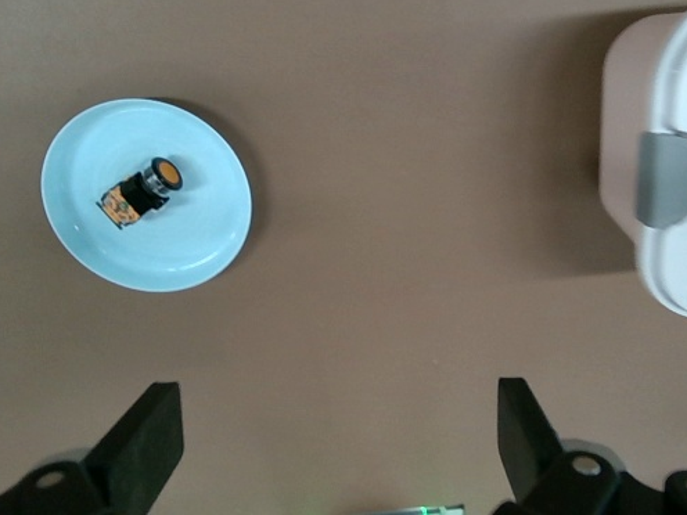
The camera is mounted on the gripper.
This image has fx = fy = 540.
### I need to know whether the light blue plate at (180, 245) is less than 6 inches from the hand's fingertips.
No

